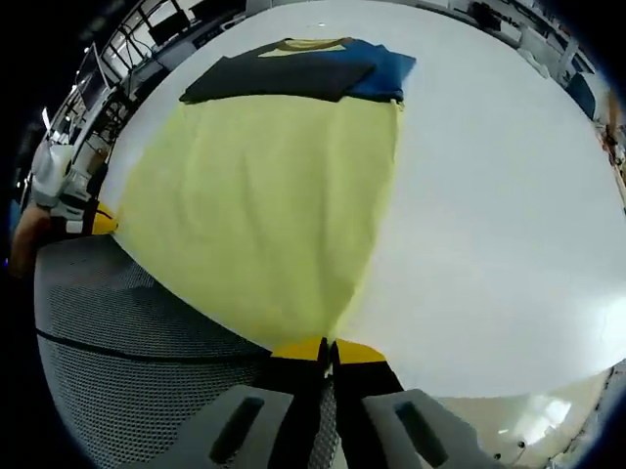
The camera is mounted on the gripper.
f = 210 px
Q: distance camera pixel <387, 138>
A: 0.157 meters
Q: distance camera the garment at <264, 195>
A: 0.157 meters
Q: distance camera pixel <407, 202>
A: 0.143 meters
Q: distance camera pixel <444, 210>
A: 0.138 meters
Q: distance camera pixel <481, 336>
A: 0.113 meters
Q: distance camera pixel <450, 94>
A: 0.167 meters
